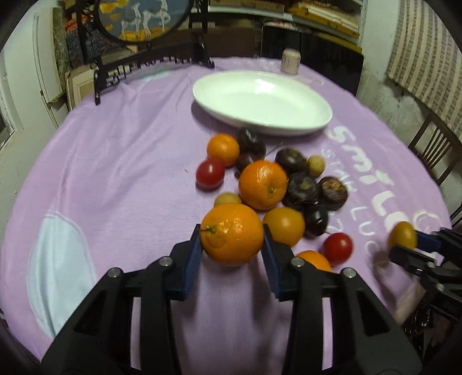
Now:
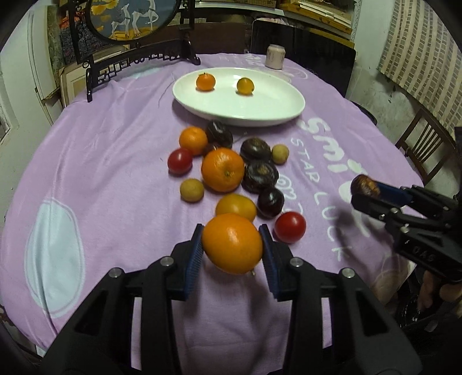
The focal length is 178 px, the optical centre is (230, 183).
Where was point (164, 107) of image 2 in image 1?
[182, 111]
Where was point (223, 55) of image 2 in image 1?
[237, 60]
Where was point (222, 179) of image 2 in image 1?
[266, 196]
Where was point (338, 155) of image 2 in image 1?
[367, 166]
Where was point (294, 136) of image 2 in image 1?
[324, 146]
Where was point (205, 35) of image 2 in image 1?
[214, 40]
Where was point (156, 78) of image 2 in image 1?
[169, 81]
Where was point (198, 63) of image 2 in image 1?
[212, 66]
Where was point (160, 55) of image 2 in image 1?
[172, 58]
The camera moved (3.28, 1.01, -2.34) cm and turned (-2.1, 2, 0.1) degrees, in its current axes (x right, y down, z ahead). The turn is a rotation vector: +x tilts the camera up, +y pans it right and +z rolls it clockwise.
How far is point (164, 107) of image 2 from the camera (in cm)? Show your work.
In image 1: (182, 111)
Lens distortion: too large to triangulate
Depth ≈ 29.8 cm
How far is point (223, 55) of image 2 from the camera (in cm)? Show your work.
In image 1: (237, 60)
Lens distortion: too large to triangulate
Depth ≈ 58.9 cm
